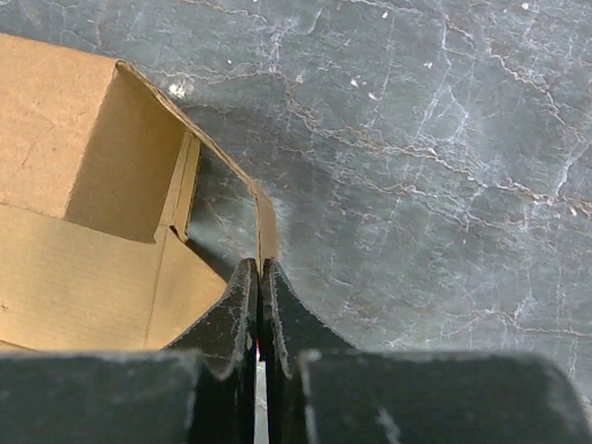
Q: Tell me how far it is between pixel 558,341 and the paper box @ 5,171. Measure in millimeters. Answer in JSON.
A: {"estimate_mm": 249}
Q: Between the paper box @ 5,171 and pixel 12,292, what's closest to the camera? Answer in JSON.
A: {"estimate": "paper box @ 5,171"}
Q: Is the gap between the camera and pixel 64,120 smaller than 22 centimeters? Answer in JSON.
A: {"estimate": true}
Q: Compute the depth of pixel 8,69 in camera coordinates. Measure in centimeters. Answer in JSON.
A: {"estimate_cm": 13}
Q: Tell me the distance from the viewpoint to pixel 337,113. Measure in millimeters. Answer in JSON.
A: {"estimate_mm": 215}
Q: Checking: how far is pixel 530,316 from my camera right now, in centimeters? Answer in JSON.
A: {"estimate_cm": 23}
